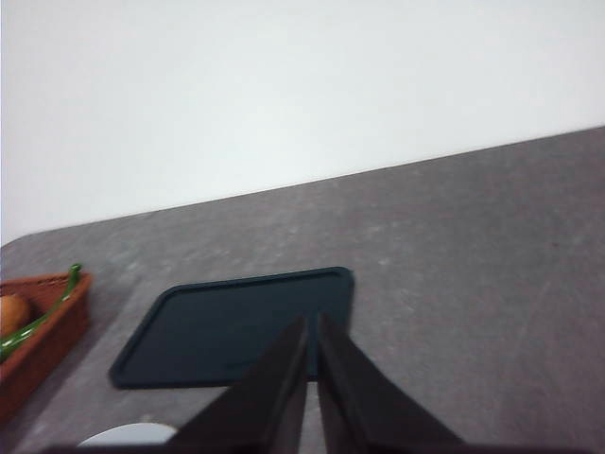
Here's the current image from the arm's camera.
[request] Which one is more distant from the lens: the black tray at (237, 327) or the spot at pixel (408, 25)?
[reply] the spot at pixel (408, 25)
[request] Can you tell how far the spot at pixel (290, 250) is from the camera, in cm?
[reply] 59.5 cm
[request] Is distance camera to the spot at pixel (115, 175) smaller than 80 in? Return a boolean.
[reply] true
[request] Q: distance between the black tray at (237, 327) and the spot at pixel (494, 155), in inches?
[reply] 18.6 in
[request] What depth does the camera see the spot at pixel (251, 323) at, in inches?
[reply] 18.9 in
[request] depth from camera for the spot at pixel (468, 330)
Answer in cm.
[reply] 39.5 cm
